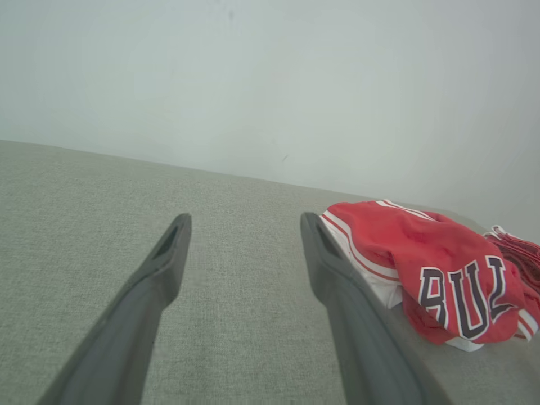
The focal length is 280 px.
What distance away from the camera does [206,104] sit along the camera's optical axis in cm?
54.8

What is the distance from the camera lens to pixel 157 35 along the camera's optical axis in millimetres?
473

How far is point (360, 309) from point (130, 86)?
1.880ft

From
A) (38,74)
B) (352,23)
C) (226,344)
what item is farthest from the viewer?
(352,23)

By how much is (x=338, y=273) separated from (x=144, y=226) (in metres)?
0.24

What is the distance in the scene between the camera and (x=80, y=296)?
0.18 m

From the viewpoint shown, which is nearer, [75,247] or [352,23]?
[75,247]

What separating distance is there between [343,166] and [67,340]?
654 mm

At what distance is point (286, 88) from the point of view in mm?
576

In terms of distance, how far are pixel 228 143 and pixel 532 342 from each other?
0.56 metres

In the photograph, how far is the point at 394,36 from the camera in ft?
1.92

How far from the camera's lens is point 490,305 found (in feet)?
0.73

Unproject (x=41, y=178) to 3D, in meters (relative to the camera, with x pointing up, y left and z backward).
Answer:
(0.030, 0.268, -0.289)

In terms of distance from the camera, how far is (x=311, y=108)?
1.999ft

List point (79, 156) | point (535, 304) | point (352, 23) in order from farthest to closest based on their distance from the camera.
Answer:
point (352, 23), point (79, 156), point (535, 304)

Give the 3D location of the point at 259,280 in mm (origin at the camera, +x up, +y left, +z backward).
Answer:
(-73, 10, -249)

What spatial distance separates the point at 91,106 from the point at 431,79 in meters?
0.73

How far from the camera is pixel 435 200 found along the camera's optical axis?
2.728 ft

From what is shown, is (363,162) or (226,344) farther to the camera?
(363,162)

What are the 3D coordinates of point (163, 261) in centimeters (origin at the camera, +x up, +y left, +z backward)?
(-1.8, 3.2, -7.8)

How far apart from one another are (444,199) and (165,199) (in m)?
0.82

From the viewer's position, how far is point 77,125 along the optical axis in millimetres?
501

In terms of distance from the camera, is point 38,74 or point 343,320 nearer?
point 343,320
